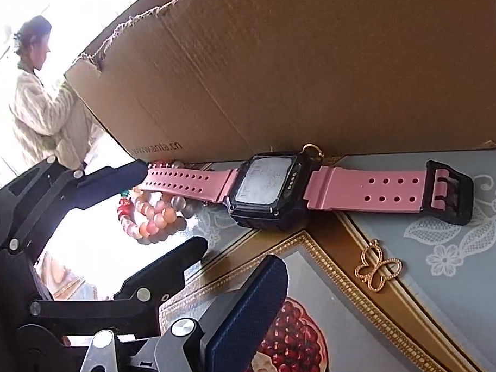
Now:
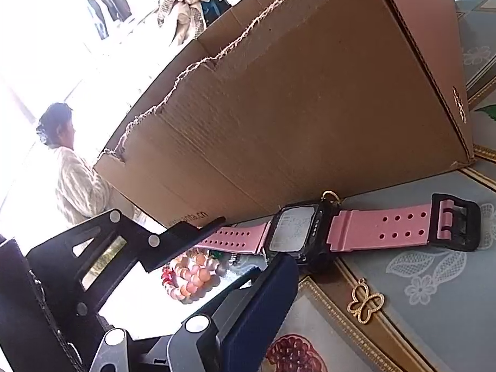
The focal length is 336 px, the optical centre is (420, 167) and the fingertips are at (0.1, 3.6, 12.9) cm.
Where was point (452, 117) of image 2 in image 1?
out of view
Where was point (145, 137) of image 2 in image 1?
[135, 43]
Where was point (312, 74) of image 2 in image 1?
[375, 4]
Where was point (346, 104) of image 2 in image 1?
[398, 47]
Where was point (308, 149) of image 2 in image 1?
[331, 89]
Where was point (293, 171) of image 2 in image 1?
[301, 112]
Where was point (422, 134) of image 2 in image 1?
[470, 96]
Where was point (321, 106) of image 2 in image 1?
[365, 45]
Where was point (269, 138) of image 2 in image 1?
[289, 69]
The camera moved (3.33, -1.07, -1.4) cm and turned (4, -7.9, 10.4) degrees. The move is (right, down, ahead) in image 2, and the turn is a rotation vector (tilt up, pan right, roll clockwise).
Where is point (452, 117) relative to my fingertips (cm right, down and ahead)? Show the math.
Same point in image 1: out of view, so can't triangulate
Depth ≈ 13.9 cm
Right of the camera = (x − centre x) × depth / focal length = (452 − 420) × 13.9 / 336 = 1.3 cm
Down from the camera = (y − centre y) × depth / focal length = (117 − 167) × 13.9 / 336 = -2.1 cm
From the fingertips = (right, down, depth) − fingertips = (1.3, -2.1, 13.9) − (0.1, 3.6, 12.9) = (1.2, -5.7, 1.0) cm
Would closing now pinch that exact spot? no
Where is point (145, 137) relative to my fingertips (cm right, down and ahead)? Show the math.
Same point in image 1: (135, 43)
Lens distortion: noticeable, but triangulation still works here
With the camera's turn undone = (135, 43) rotated by (-4, 7.9, -10.4) degrees = (197, 123)
Parallax in x = 197 − 145 = 52 px
Pixels from centre = 197 − 420 = -223 px
Depth = (focal length × move right − pixels from centre × move ahead) / parallax = (336 × 3.33 − (-223) × (-1.4)) / 52 = (1118.88 − 312.2) / 52 = 806.68 / 52 = 15.5 cm
Right of the camera ≈ -16.9 cm
Down from the camera ≈ -1.8 cm
From the fingertips = (right, down, depth) − fingertips = (-16.9, -1.8, 15.5) − (0.1, 3.6, 12.9) = (-17.0, -5.4, 2.6) cm
Would closing now pinch that exact spot? no
